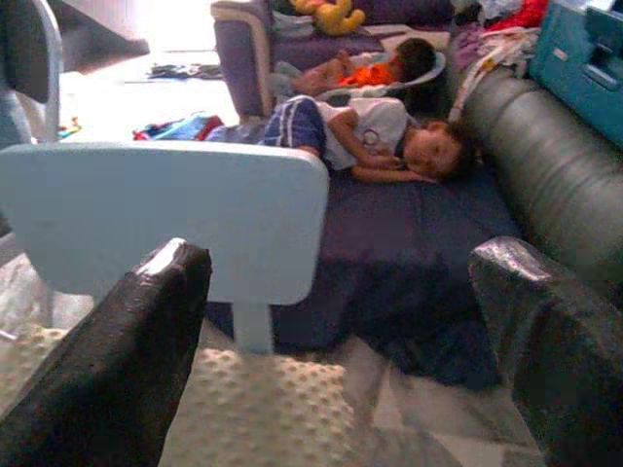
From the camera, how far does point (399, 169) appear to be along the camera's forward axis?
1.08 metres

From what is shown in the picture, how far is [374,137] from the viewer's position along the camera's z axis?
1063mm

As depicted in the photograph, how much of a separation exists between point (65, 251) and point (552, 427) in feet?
1.68

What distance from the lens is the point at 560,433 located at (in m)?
0.07

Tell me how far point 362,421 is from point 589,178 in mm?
664

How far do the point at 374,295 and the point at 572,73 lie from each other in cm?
67.8

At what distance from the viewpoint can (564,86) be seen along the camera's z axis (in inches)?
36.35

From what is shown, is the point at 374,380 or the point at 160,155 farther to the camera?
the point at 374,380

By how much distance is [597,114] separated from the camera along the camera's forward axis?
0.82 meters

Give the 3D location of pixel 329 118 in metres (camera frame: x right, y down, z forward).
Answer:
(0.046, -0.304, 1.062)

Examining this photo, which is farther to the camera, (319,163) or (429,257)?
(429,257)

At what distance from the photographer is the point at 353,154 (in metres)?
1.07

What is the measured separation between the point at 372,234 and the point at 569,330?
2.801 ft

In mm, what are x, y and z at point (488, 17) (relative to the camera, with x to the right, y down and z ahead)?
(591, -717, 1315)

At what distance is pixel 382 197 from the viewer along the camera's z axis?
40.25 inches

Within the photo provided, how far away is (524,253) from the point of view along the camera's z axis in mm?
87

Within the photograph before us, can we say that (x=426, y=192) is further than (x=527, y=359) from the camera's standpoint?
Yes

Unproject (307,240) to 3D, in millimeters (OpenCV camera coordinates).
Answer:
(-6, 11, 431)

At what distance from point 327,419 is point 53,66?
2.260 ft

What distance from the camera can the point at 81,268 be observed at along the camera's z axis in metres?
0.47

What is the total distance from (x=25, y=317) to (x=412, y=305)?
100.1 cm

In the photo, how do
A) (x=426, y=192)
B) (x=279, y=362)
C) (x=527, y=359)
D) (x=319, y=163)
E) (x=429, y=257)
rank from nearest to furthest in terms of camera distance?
(x=527, y=359)
(x=319, y=163)
(x=279, y=362)
(x=429, y=257)
(x=426, y=192)

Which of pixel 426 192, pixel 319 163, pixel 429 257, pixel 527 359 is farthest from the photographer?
pixel 426 192
